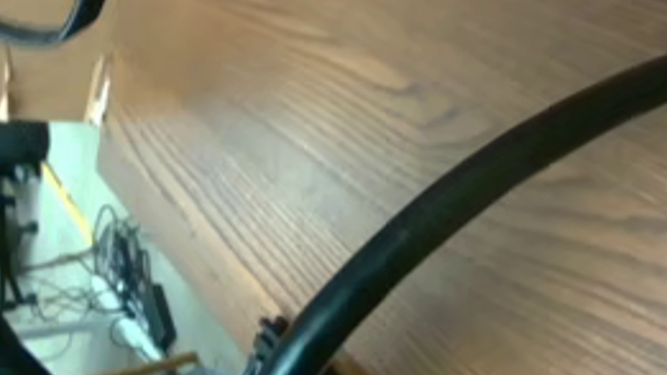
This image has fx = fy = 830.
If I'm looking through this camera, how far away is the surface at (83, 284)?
3277 mm
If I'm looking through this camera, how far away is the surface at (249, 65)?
671 mm
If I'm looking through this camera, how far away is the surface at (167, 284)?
2752 mm
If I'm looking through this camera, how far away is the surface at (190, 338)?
2585 mm
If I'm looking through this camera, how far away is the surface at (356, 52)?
564 mm
